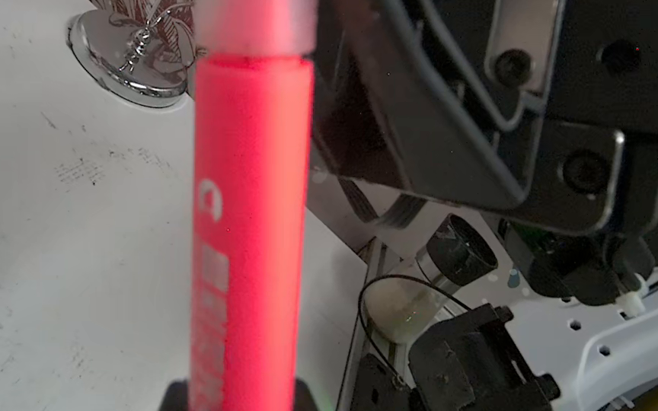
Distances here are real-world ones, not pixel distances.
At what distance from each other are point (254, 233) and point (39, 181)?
15.02 inches

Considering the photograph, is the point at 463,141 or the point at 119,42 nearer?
the point at 463,141

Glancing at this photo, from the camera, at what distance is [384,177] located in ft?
0.391

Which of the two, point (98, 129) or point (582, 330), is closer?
point (582, 330)

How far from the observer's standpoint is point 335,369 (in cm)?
49.6

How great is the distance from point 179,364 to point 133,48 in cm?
34.6

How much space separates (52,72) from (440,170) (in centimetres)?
48.0

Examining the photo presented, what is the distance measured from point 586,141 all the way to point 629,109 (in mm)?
13

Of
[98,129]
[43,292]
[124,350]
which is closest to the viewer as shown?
[43,292]

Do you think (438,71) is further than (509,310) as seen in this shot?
No

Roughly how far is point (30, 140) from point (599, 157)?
41.2cm

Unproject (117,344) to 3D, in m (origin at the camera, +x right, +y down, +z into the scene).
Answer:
(-0.144, 0.086, 0.345)

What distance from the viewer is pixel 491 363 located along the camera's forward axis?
36.9 cm

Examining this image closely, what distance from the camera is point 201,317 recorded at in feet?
0.218

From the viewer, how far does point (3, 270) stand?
31.1cm

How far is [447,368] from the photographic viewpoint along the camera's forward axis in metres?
0.376

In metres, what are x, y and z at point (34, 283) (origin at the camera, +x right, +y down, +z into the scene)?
(-0.195, 0.049, 0.324)

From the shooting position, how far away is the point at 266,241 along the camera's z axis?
0.063 m

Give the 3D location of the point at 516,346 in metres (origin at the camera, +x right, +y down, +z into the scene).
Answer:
(0.113, 0.078, 0.373)

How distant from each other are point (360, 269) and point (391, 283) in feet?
0.234

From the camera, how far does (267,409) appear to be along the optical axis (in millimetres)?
70

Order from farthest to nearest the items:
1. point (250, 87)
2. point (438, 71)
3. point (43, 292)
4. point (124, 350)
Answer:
point (124, 350), point (43, 292), point (438, 71), point (250, 87)

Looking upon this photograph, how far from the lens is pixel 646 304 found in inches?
14.34
